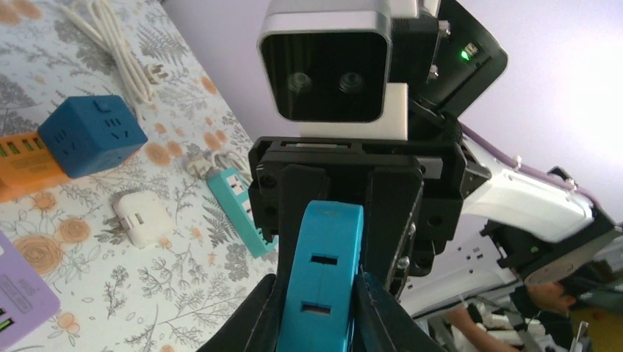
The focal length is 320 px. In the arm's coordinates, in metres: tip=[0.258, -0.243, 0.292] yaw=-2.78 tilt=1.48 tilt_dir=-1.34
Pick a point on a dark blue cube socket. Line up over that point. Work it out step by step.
Dark blue cube socket: pixel (92, 135)
Going straight down, the gripper lands at: (319, 289)
Gap right in the image ≈ -0.083 m
Gap up in the image ≈ 0.199 m
Image right, in the arm's axes = (cos(yaw), sin(yaw)) = (cos(-2.78), sin(-2.78)) = (-0.935, -0.354)
Image up, in the arm's axes = (-sin(yaw), cos(yaw)) = (0.354, -0.935)
Move = gap right × image right + gap up × image up = -0.083 × (-0.935, -0.354) + 0.199 × (0.354, -0.935) = (0.148, -0.157) m
Target = tip + move = (0.258, -0.243) + (0.148, -0.157) = (0.406, -0.400) m
Distance to move = √(0.148² + (-0.157)²) = 0.216 m
Lined up already (within 0.02 m)? 0.216 ≥ 0.02, so no
